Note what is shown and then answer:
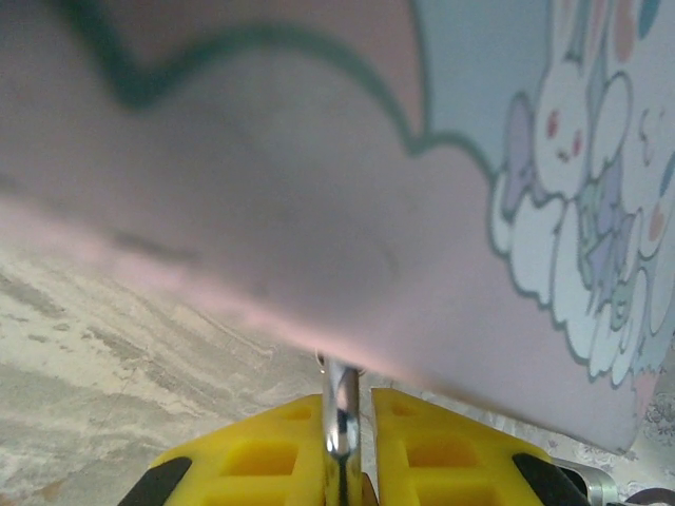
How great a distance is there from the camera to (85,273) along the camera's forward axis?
0.08 m

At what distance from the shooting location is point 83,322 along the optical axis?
0.275 feet

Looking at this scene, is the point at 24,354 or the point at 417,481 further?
the point at 24,354

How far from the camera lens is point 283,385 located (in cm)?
13.2

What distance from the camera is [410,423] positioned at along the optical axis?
0.07 meters

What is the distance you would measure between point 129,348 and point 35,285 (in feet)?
0.08

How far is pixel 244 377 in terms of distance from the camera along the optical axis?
0.391 feet

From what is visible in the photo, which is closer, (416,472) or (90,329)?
(416,472)

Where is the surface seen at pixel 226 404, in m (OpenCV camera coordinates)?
(-0.033, 0.043, 0.117)

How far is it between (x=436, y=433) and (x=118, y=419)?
73 mm

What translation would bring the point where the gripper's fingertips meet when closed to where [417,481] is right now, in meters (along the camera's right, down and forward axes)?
(0.009, -0.004, -0.037)

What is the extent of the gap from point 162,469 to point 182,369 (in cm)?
4.7

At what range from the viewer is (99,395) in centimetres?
9.0

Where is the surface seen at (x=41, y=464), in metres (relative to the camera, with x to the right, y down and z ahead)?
(-0.062, 0.044, 0.085)

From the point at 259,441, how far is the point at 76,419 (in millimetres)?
49

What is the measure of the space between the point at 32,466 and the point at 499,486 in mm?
90

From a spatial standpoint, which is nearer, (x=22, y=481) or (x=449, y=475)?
(x=449, y=475)

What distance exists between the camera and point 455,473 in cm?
5.7

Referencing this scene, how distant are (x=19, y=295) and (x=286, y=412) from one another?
0.175ft

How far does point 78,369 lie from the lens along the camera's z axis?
8.5 centimetres

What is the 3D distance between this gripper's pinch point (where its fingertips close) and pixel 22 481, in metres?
0.07

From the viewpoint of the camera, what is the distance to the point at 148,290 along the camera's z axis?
0.303 ft

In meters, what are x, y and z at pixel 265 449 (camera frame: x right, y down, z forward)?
(-0.012, 0.031, 0.064)
